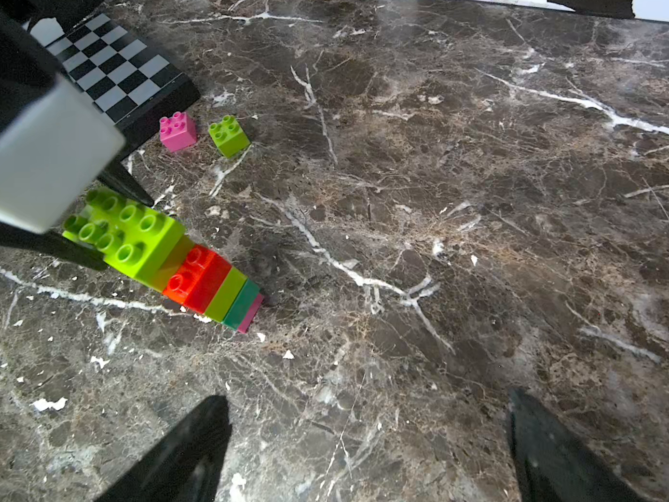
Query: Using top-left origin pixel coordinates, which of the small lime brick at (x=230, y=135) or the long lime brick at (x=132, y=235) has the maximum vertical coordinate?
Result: The long lime brick
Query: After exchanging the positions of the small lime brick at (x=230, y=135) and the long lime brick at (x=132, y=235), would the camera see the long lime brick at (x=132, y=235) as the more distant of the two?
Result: Yes
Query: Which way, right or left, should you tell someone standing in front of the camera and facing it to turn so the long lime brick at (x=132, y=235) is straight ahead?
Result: Right
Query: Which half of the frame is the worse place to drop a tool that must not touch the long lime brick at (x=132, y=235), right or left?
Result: Left
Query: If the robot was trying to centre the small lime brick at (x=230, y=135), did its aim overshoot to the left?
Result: No
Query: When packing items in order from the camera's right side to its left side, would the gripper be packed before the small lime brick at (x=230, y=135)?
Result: Yes
